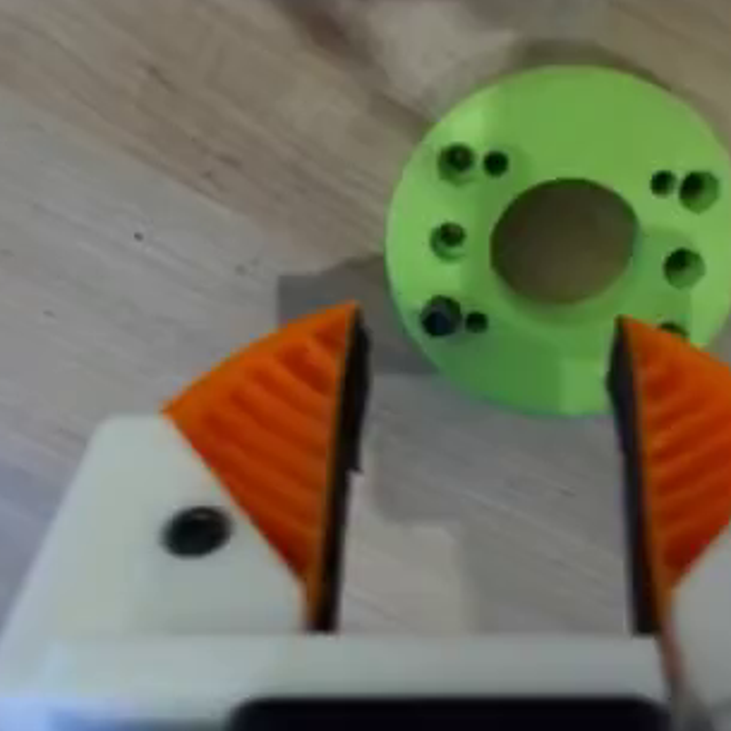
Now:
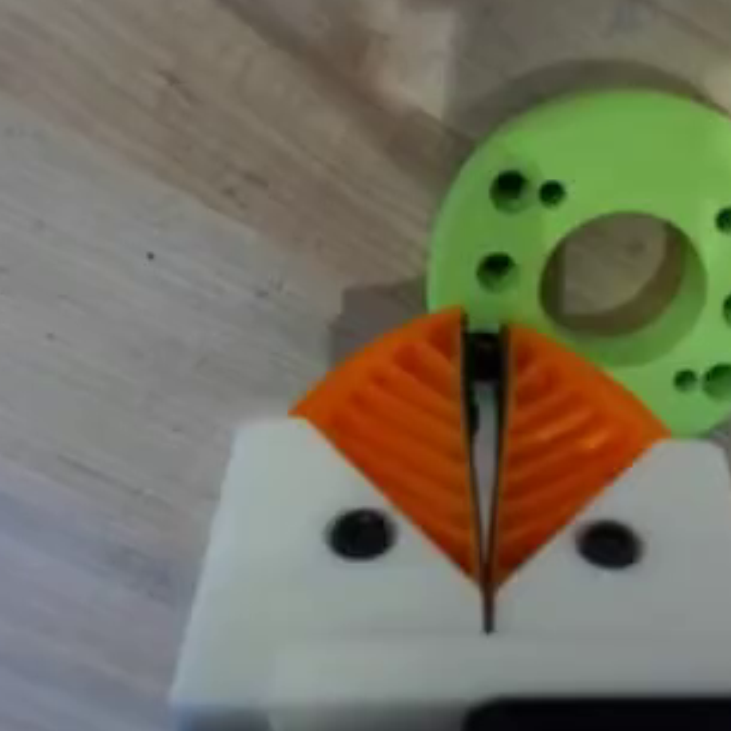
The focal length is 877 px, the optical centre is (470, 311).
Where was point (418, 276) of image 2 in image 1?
[381, 249]
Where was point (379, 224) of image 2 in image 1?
[346, 201]
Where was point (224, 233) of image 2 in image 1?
[204, 213]
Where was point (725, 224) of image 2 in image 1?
[660, 187]
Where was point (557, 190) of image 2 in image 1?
[501, 161]
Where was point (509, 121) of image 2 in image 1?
[461, 97]
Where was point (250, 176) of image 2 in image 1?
[226, 159]
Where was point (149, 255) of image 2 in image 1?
[137, 234]
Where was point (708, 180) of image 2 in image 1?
[644, 147]
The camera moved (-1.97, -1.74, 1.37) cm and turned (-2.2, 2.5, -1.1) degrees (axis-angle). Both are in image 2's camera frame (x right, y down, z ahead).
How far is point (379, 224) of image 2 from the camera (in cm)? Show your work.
In image 1: (346, 201)
Lens distortion: small
With the camera's turn undone = (346, 201) rotated by (2.2, -2.5, 1.1) degrees = (308, 163)
Shift in x = 308 - 379 = -71 px
Pixels from centre = 308 - 470 = -162 px
Depth = (focal length · move right - pixels from centre · move ahead) / shift = (877 · (-1.97) - (-162) · 1.37) / (-71) = (-1727.69 - (-221.94)) / (-71) = -1505.75 / (-71) = 21.2 cm
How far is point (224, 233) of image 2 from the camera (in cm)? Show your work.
In image 1: (204, 213)
Lens distortion: small
With the camera's turn undone = (204, 213) rotated by (2.2, -2.5, 1.1) degrees = (162, 172)
Shift in x = 162 - 224 = -62 px
Pixels from centre = 162 - 470 = -308 px
Depth = (focal length · move right - pixels from centre · move ahead) / shift = (877 · (-1.97) - (-308) · 1.37) / (-62) = (-1727.69 - (-421.96)) / (-62) = -1305.73 / (-62) = 21.1 cm
